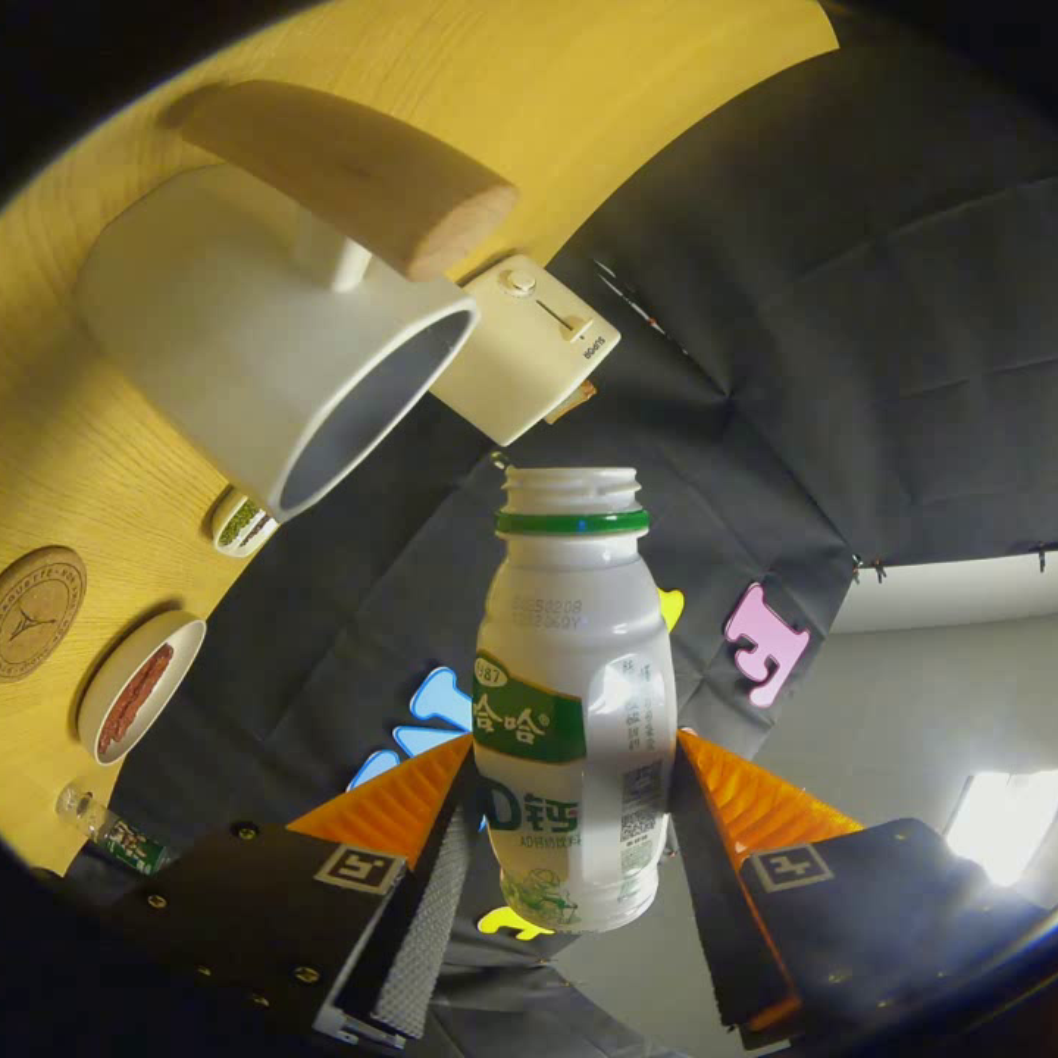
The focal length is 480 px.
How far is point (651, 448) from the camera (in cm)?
118.2
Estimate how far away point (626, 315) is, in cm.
118.1
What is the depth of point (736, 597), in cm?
130.8
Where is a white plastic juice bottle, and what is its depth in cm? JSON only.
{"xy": [573, 673], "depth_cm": 10.1}
